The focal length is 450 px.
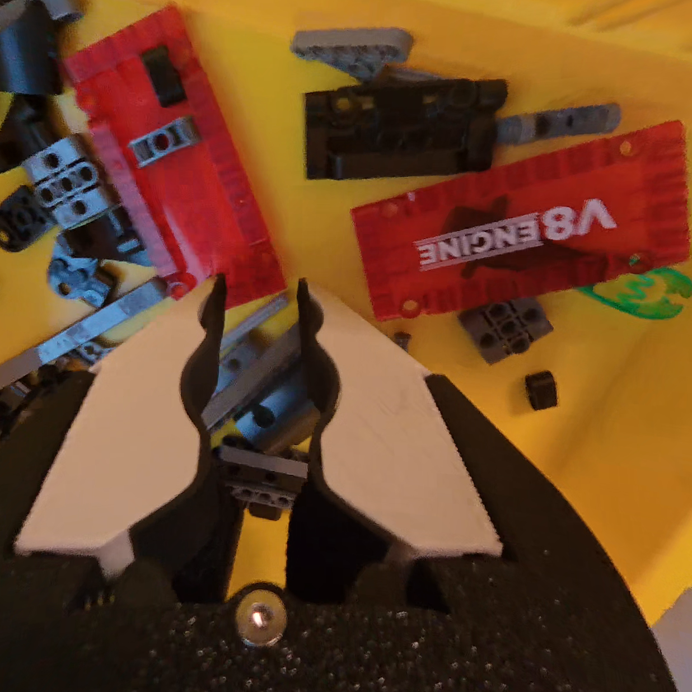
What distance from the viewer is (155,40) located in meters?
0.118

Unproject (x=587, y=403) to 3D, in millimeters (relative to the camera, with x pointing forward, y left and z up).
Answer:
(193, -89, -21)

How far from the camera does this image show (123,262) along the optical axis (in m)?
0.146

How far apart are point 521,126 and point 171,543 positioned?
0.424 feet

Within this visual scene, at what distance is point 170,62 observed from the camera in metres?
0.120

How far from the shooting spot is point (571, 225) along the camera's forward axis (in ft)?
0.473

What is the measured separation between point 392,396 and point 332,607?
4.5 centimetres

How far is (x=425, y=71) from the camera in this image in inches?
5.25

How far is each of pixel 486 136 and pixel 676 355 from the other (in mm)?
101

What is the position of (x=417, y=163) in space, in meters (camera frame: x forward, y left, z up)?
(0.142, -0.020, 0.056)

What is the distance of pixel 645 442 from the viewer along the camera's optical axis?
0.599 feet

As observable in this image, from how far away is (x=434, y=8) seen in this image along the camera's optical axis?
0.314ft

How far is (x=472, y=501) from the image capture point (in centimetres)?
7.5

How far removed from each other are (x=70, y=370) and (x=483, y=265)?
0.156 m

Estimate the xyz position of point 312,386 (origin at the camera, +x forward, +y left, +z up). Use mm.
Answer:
(112, 9, -10)

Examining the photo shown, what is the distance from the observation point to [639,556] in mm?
176
